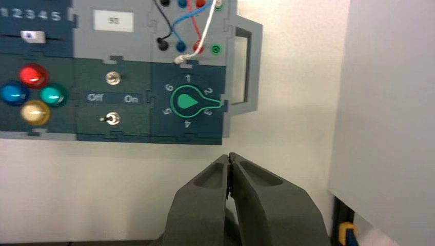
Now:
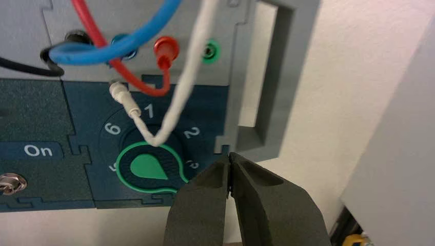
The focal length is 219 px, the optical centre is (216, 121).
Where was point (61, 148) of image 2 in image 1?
[142, 98]
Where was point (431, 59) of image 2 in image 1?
[348, 71]
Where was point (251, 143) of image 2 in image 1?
[240, 103]
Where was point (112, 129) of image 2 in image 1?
[169, 87]
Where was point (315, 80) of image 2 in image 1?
[283, 87]
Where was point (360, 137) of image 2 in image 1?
[326, 130]
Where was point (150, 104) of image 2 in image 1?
[188, 75]
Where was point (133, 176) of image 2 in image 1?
[179, 107]
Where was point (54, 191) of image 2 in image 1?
[130, 128]
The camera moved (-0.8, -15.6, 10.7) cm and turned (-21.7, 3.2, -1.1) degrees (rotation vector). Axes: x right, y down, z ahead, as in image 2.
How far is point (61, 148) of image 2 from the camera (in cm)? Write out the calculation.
Same point in image 1: (142, 98)
Lens distortion: small
With the camera's turn undone = (142, 98) rotated by (21.7, -3.2, 1.1) degrees = (119, 2)
Disparity in y = 2 - 148 = -146 px
Pixels from centre = 2 - 121 = -119 px
Depth = (focal length * move down - pixels from centre * move ahead) / disparity = (219 * (-15.6) - (-119) * 10.7) / (-146) = (-3416.4 - (-1273.3)) / (-146) = -2143.1 / (-146) = 14.7 cm
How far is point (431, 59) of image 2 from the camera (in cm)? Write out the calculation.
Same point in image 1: (348, 71)
Lens distortion: small
With the camera's turn undone = (348, 71) rotated by (21.7, -3.2, 1.1) degrees = (355, -23)
Disparity in y = -23 - 59 = -82 px
Pixels from centre = -23 - 121 = -144 px
Depth = (focal length * move down - pixels from centre * move ahead) / disparity = (219 * (-15.6) - (-144) * 10.7) / (-82) = (-3416.4 - (-1540.8)) / (-82) = -1875.6 / (-82) = 22.9 cm
